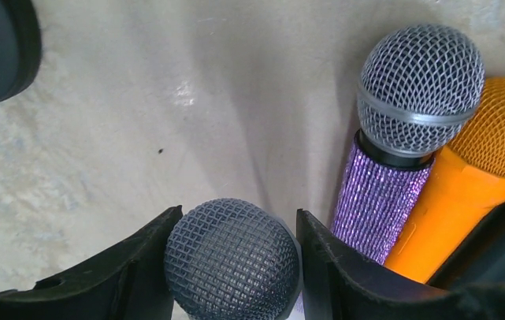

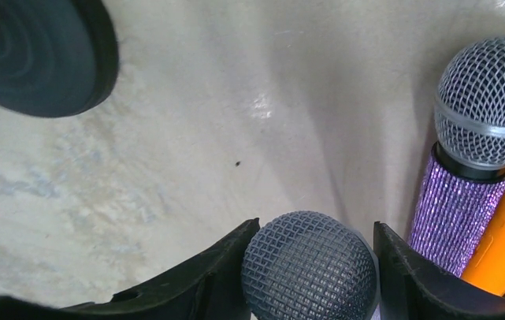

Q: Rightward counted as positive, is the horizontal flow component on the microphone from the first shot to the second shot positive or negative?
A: positive
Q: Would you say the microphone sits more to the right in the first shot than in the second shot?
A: no
